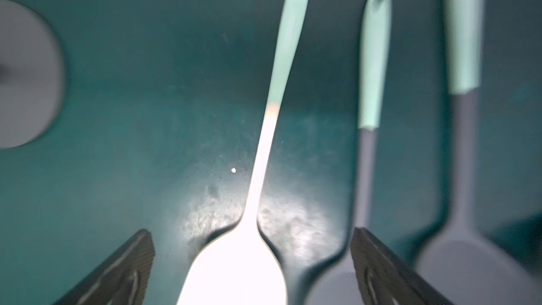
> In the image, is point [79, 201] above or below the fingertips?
above
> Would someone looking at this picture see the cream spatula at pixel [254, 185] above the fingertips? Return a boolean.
true
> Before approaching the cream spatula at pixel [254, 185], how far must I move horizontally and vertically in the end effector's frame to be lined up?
right by 0.3 cm, down by 5.4 cm
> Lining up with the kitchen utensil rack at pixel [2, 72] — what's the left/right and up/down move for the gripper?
left by 26.0 cm, up by 3.3 cm
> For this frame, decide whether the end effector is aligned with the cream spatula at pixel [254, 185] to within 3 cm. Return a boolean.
false
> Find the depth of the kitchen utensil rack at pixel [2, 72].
~21.7 cm
